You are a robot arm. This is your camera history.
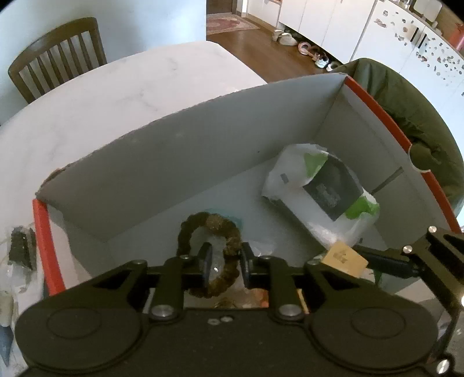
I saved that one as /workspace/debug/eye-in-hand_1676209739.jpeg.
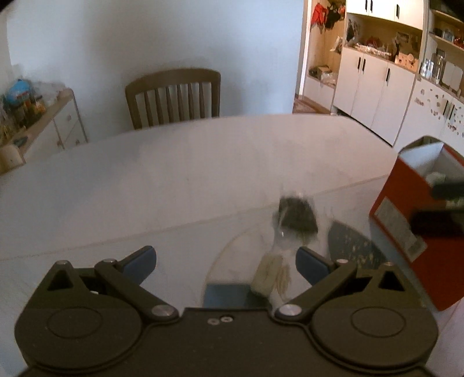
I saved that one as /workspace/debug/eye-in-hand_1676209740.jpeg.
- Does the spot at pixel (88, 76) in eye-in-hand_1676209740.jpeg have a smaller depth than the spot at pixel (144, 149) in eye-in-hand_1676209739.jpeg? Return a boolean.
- False
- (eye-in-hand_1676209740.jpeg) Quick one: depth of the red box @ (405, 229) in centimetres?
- 20.4 cm
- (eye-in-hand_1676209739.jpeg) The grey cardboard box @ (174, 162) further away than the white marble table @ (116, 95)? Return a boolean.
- False
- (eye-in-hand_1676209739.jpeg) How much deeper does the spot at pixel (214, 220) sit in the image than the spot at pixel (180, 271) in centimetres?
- 6.0 cm
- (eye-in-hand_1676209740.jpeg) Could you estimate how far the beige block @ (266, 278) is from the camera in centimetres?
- 19.3 cm
